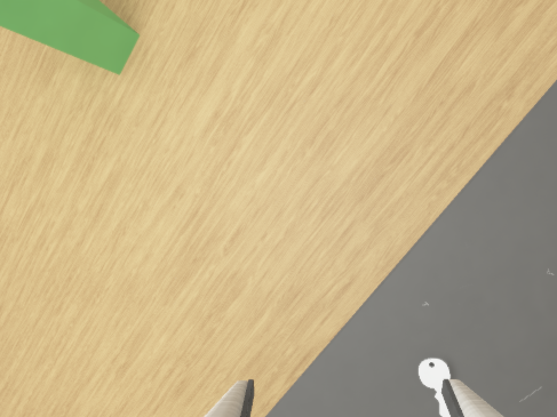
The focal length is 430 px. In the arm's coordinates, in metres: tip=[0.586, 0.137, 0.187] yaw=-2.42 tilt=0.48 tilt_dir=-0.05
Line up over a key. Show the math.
Key: at (435, 382)
Where the gripper would land: (417, 298)
Error right in the picture ~ 0.014 m
Error up in the picture ~ -0.057 m
Picture right, in the arm's axes = (cos(yaw), sin(yaw)) = (cos(-2.42), sin(-2.42)) = (-0.751, -0.661)
Picture up, in the arm's axes = (-sin(yaw), cos(yaw)) = (0.661, -0.751)
Move = error right * picture right + error up * picture up = 0.014 * (-0.751, -0.661) + (-0.057) * (0.661, -0.751) = (-0.048, 0.034) m
New position = tip + move = (0.586, 0.137) + (-0.048, 0.034) = (0.538, 0.171) m
Distance to move = sqrt((-0.048)**2 + 0.034**2) = 0.059 m
Lined up already (within 0.02 m)? 0.059 >= 0.02, so no
